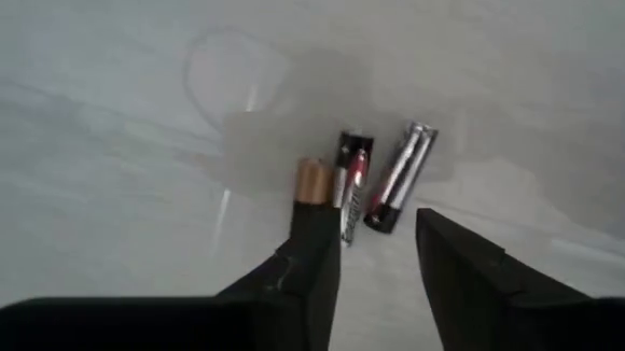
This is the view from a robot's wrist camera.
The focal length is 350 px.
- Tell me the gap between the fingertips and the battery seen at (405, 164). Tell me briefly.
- 44 mm.
